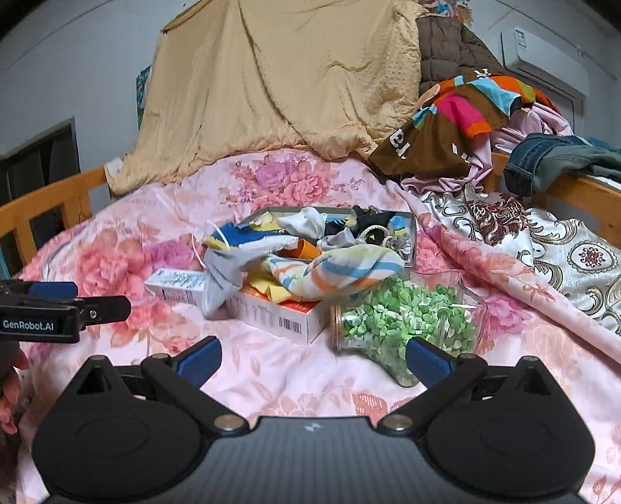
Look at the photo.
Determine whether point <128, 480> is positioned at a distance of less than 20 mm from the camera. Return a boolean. false
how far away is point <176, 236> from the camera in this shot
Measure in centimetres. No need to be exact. approx. 57 cm
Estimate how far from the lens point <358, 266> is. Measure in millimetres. approx. 290 mm
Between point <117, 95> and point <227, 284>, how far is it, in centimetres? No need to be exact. approx. 151 cm
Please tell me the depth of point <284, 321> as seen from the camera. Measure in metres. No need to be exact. approx. 0.32 m
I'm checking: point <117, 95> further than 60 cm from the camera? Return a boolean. true
